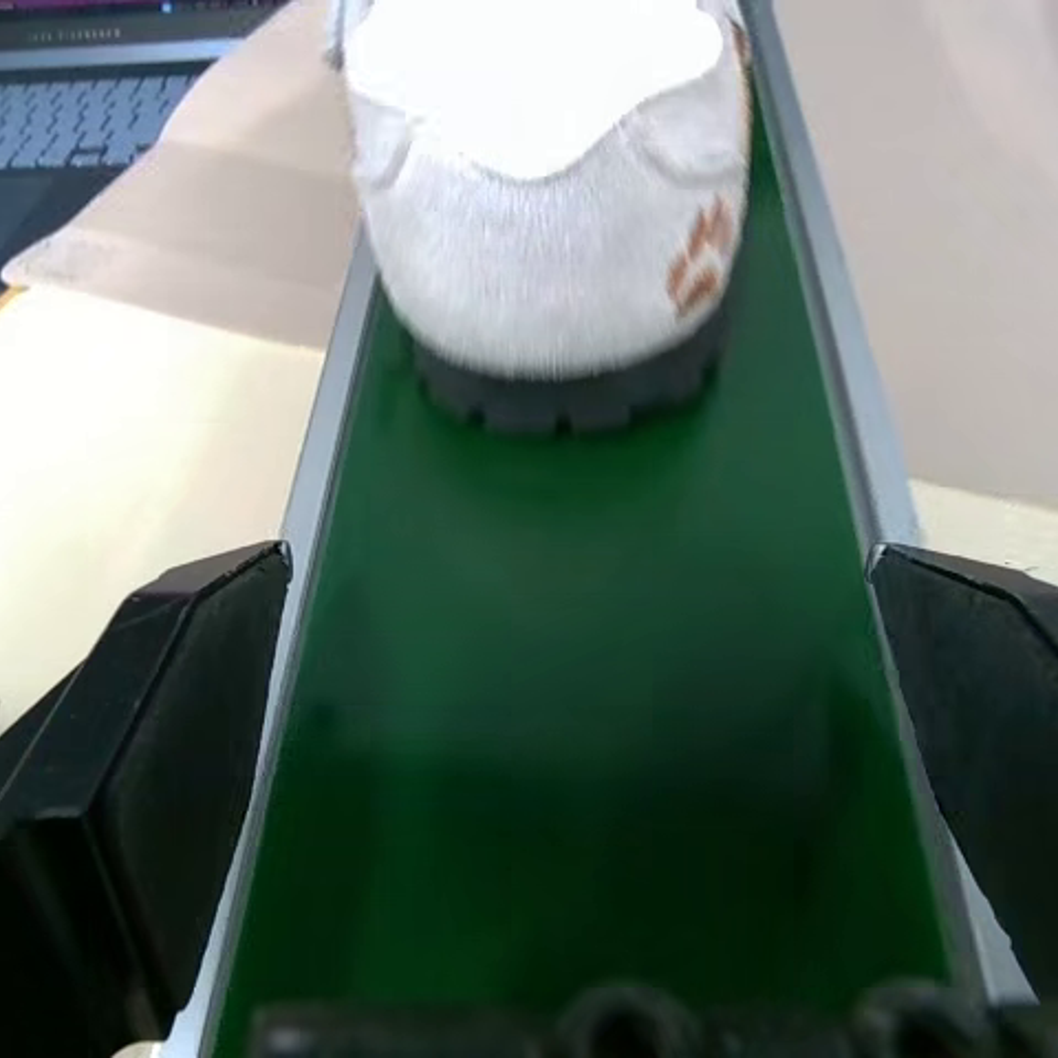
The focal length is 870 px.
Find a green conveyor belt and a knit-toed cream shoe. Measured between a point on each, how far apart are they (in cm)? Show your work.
Green conveyor belt: at (578, 748), depth: about 11.0 cm
Knit-toed cream shoe: at (545, 190), depth: about 10.9 cm
Difference in the image plane: about 7.1 cm
Depth difference = 11.0 - 10.9 = 0.1 cm
Straight-line distance = sqrt(difference in the image plane^2 + depth difference^2) = sqrt(7.1^2 + 0.1^2) = 7.1 cm
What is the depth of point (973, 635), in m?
0.08
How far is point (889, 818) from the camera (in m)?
0.10
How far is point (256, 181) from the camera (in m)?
0.30
